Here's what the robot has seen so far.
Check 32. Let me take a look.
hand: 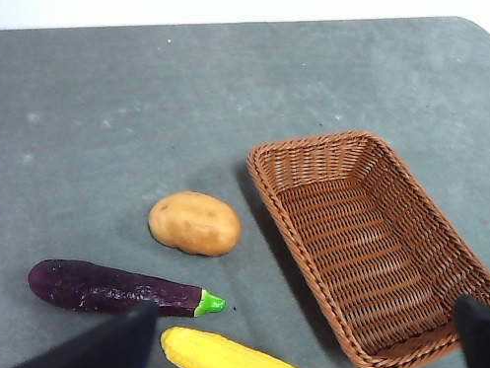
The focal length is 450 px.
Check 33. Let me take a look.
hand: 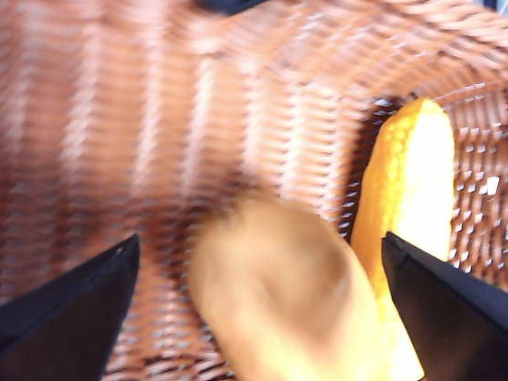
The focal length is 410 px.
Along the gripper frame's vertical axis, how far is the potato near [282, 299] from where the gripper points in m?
down 0.021
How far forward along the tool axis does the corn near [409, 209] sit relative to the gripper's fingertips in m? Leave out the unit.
0.056
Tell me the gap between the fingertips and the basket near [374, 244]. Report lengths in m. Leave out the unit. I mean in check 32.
0.414
